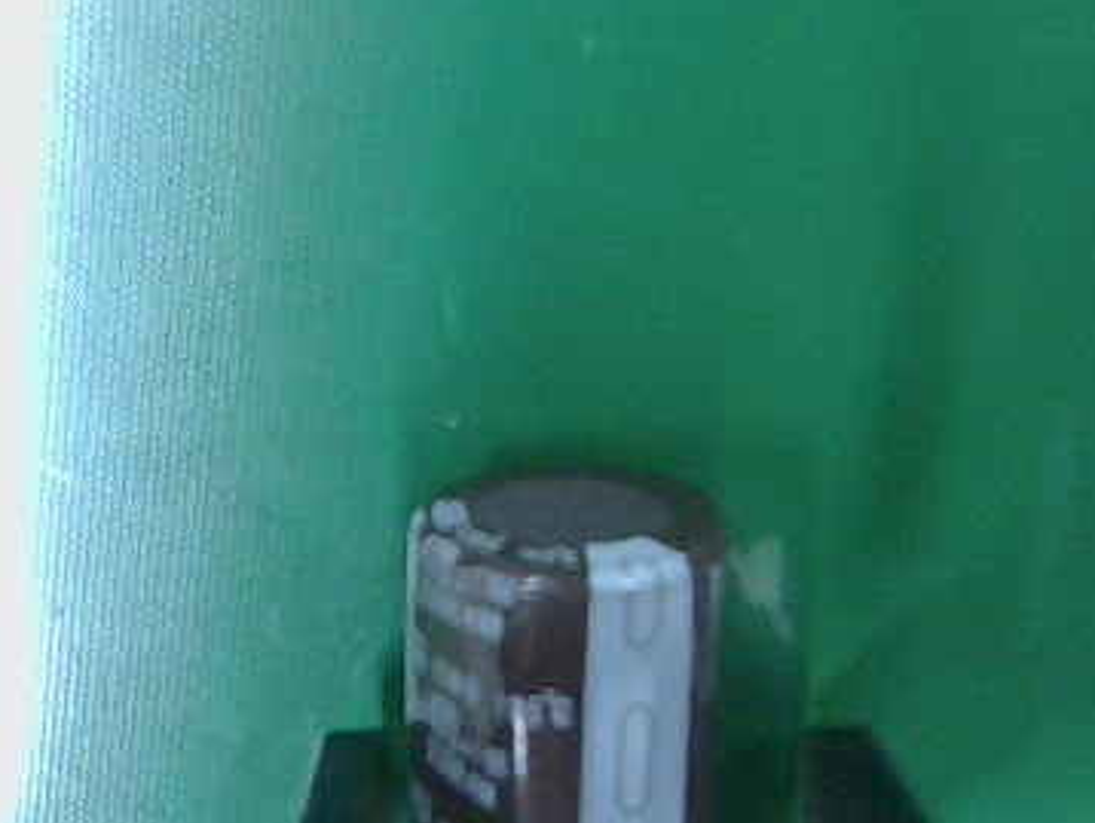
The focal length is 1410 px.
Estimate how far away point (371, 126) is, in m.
0.147
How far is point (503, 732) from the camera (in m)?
0.130
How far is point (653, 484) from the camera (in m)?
0.147
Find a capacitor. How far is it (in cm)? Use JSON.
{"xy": [564, 588], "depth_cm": 12.7}
